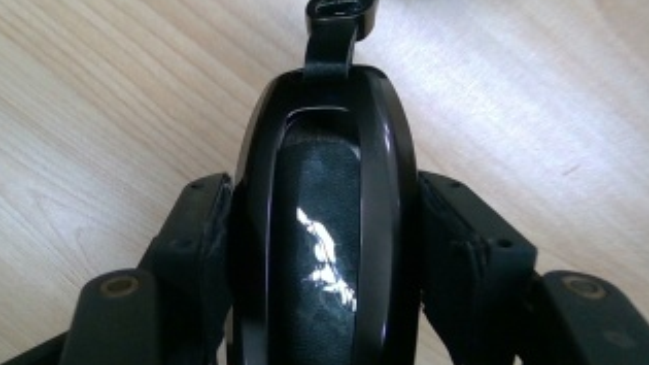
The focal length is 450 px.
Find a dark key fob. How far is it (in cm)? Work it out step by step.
Location: (322, 275)
Edge pixels: (233, 203), (417, 203)
Apparent span = 417 - 233 = 184 px
Physical span ≈ 3.6 cm
Depth = focal length · physical span / apparent span = 450 · 3.6 / 184 = 8.8 cm
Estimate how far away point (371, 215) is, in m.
0.08
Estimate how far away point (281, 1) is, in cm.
20.6
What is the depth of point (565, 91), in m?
0.20
